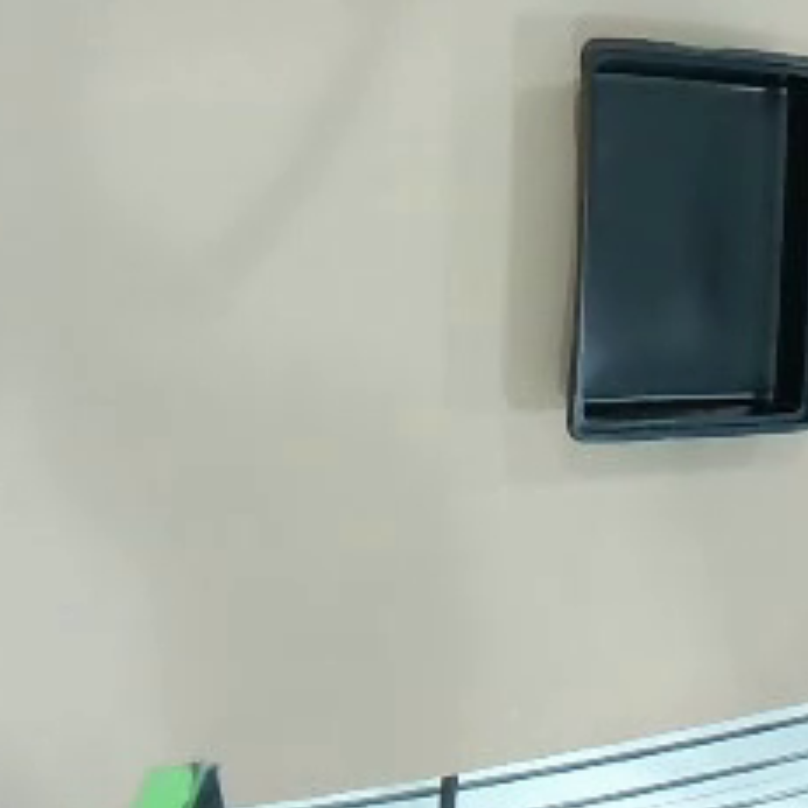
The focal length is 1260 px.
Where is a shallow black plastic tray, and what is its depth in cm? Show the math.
Location: (708, 145)
Edge pixels: (694, 436), (709, 51)
Span in pixels = √((709 - 694)² + (436 - 51)²) = 385 px
Physical span ≈ 18.9 cm
Distance = focal length · physical span / span in pixels = 1260 · 18.9 / 385 = 61.9 cm
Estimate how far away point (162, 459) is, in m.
0.557
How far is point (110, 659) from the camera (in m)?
0.563
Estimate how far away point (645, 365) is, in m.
0.635
